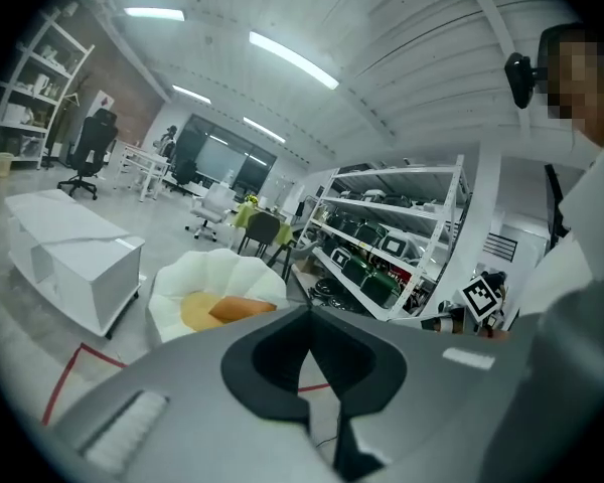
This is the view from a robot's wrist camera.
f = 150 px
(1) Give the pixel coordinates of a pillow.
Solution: (244,308)
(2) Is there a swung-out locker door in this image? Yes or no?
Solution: No.
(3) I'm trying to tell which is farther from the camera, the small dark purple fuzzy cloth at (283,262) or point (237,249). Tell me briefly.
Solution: I can't spot any small dark purple fuzzy cloth.
